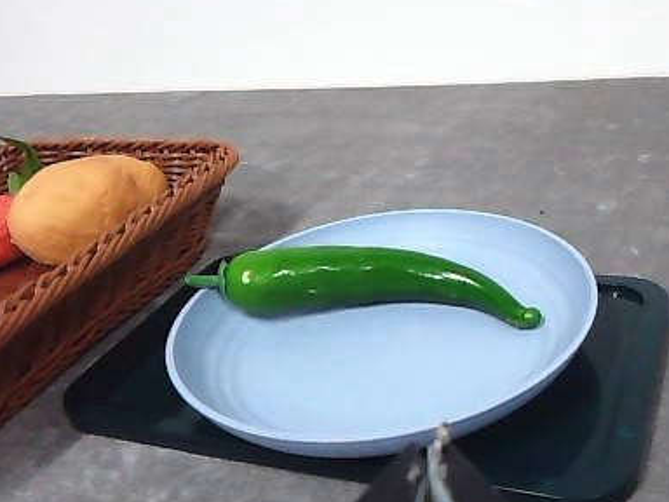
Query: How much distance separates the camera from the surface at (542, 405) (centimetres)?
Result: Estimated at 32.1 centimetres.
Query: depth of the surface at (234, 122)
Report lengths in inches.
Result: 30.2 inches, roughly.
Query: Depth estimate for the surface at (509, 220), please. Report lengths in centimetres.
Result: That's 41.1 centimetres.
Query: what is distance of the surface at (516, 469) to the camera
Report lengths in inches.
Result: Close to 11.4 inches.
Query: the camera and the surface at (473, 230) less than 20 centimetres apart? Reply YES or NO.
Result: NO
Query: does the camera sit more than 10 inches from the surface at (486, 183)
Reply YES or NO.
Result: YES
